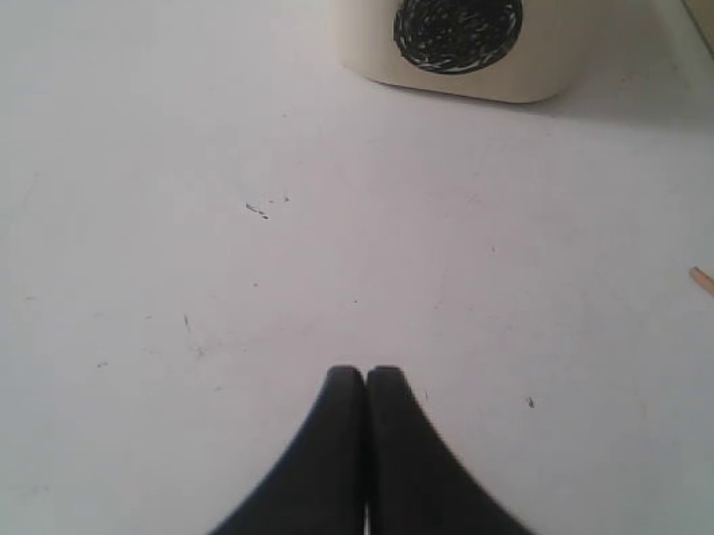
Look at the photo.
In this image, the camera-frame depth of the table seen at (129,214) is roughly 299 millimeters.
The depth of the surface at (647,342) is 286 millimeters.
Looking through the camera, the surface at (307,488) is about 79 millimeters away.
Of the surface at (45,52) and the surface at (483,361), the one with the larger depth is the surface at (45,52).
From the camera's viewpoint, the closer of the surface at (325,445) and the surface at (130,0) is the surface at (325,445).
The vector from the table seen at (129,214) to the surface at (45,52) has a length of 148 millimeters.
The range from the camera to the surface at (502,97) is 391 millimeters.
